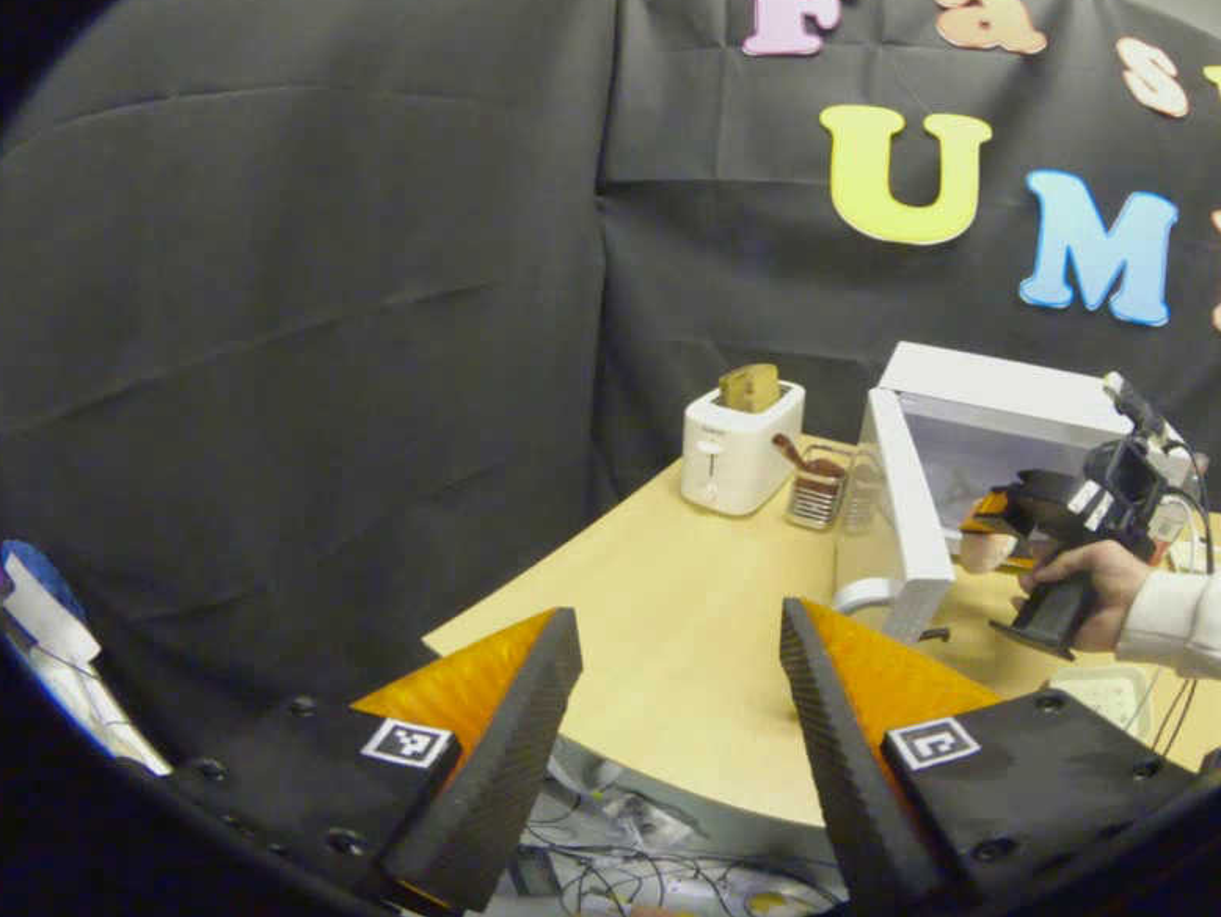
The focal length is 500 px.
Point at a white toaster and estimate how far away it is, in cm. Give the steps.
Location: (733, 467)
Edge pixels: (682, 442), (778, 449)
Span in the image = sqrt((778 - 682)**2 + (449 - 442)**2) = 96 px
Physical span ~ 14.1 cm
Distance = focal length * physical span / span in the image = 500 * 14.1 / 96 = 73.4 cm
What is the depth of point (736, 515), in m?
0.735
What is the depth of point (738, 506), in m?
0.721
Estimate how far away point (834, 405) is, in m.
1.040
